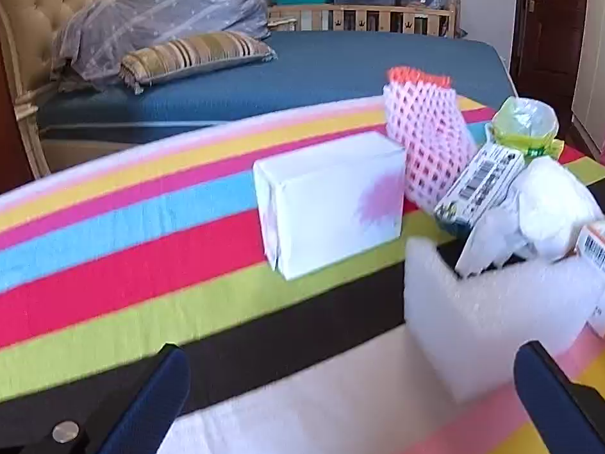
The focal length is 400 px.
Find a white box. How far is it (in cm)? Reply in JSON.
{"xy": [332, 204], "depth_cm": 22.8}
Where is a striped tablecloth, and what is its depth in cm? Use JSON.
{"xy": [98, 265], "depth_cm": 25.0}
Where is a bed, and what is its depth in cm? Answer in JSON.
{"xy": [290, 72], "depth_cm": 121.9}
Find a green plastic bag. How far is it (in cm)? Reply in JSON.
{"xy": [524, 124], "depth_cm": 33.1}
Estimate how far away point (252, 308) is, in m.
0.224
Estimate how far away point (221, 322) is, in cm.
21.4
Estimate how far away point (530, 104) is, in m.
0.342
